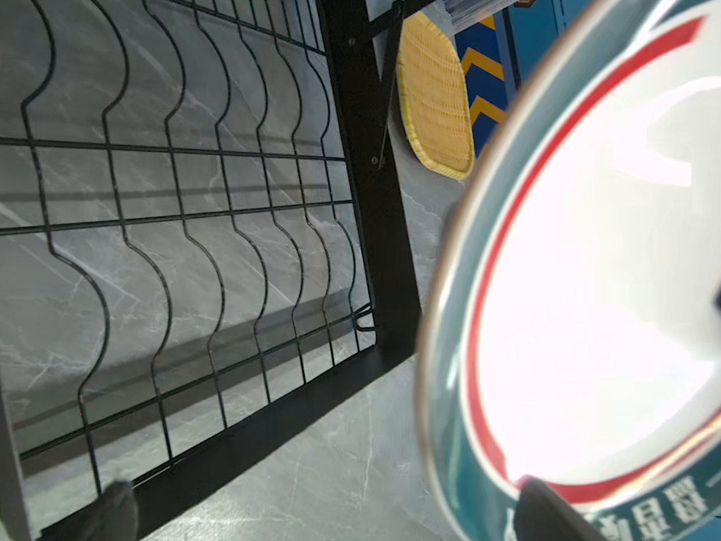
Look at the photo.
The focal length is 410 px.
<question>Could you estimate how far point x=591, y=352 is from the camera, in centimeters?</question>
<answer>14.5 centimetres, roughly.</answer>
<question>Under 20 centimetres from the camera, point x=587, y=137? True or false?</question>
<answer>true</answer>
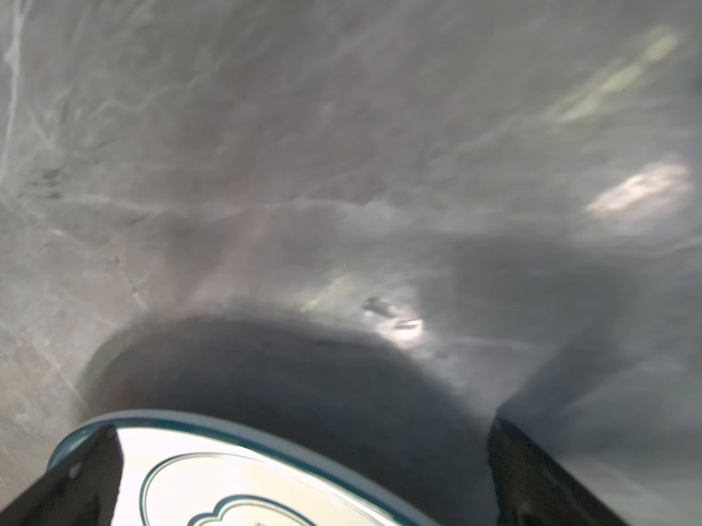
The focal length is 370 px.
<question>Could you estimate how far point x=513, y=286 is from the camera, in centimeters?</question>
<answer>8.9 centimetres, roughly.</answer>
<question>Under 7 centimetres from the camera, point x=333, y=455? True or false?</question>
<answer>false</answer>
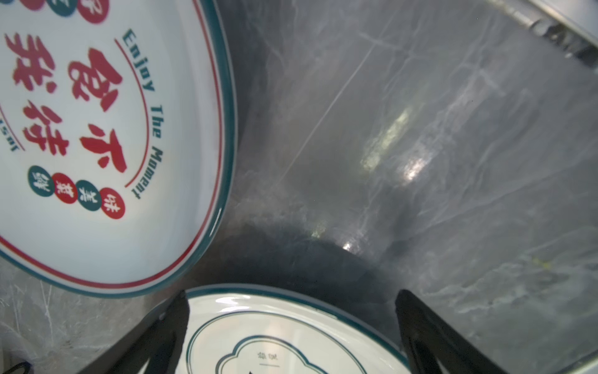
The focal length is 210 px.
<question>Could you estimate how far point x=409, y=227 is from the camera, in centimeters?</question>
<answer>10.6 centimetres, roughly.</answer>
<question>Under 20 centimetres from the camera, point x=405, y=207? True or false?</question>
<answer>true</answer>
